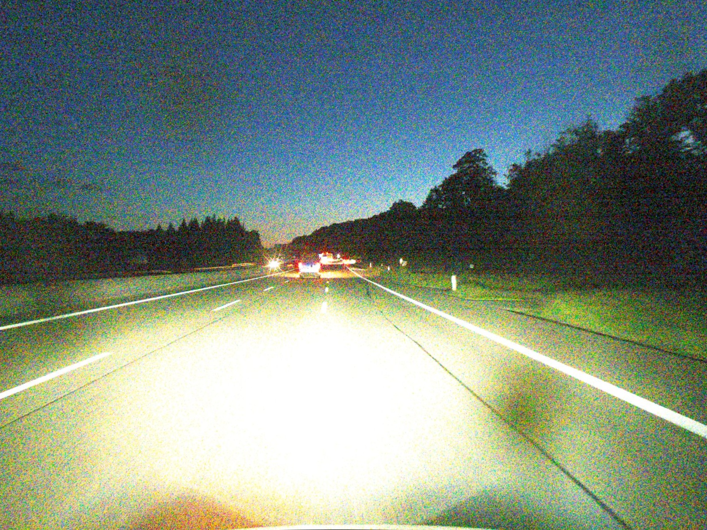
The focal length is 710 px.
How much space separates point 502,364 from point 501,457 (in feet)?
19.2

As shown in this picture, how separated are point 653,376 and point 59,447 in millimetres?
8194

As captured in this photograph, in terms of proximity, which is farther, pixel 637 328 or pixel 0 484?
pixel 637 328

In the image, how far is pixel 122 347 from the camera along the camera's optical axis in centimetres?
1307

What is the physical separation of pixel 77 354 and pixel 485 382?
22.4ft

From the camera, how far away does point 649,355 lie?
519 inches

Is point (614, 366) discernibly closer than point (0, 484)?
No

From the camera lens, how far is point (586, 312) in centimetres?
2096

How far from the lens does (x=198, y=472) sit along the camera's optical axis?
5364 millimetres

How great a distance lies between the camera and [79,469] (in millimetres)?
5318

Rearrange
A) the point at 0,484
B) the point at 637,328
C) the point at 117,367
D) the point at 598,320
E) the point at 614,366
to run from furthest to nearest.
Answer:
the point at 598,320 > the point at 637,328 > the point at 614,366 > the point at 117,367 > the point at 0,484

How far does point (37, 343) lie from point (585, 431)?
10.6 metres

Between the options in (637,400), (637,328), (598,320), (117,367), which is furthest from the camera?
(598,320)

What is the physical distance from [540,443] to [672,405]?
110 inches

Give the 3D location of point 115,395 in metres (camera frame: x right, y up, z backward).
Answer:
(-2.79, -1.46, -8.29)

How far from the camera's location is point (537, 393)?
9.00 m

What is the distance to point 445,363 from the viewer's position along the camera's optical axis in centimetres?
1174

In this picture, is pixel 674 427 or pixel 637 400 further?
pixel 637 400

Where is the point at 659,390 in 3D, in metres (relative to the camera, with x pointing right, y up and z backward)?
(3.97, -1.55, -9.35)

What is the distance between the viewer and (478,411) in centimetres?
784

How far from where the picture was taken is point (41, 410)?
746cm

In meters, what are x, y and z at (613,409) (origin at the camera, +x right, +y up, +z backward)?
(2.91, -1.55, -8.09)

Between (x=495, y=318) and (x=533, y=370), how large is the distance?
11159 millimetres
